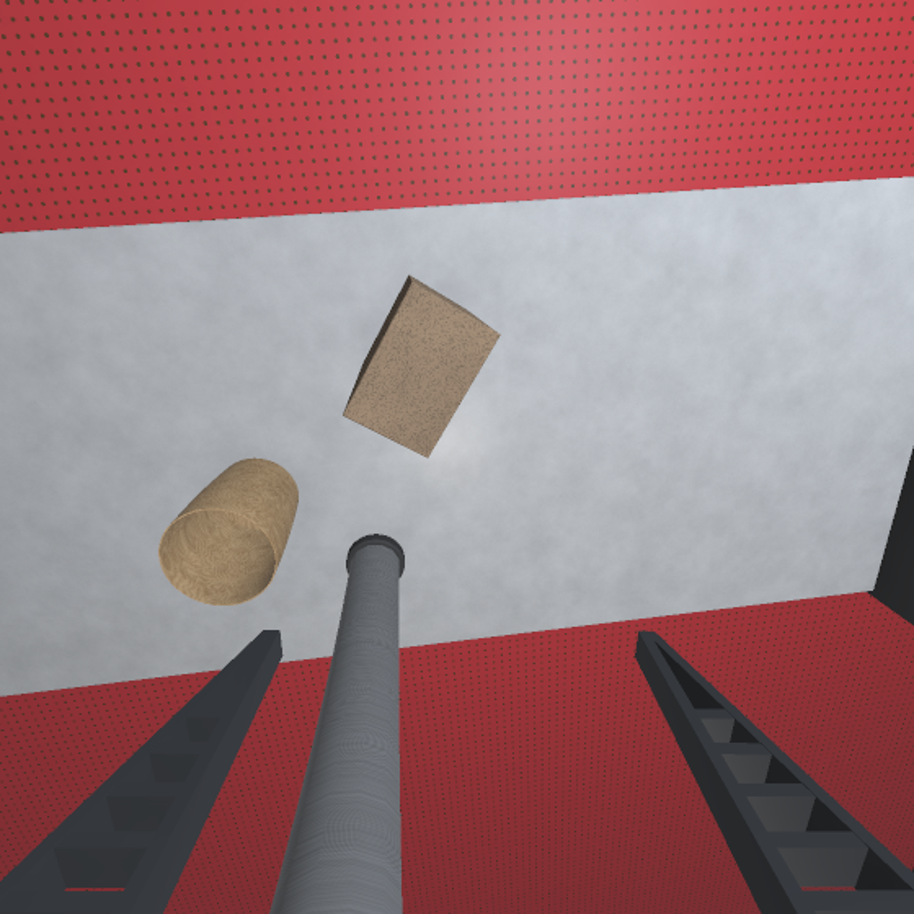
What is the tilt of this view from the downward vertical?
About 22 deg
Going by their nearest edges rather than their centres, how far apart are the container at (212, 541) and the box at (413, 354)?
About 187 mm
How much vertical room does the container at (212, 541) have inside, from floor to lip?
About 170 mm
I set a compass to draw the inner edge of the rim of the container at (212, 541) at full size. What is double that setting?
About 126 mm
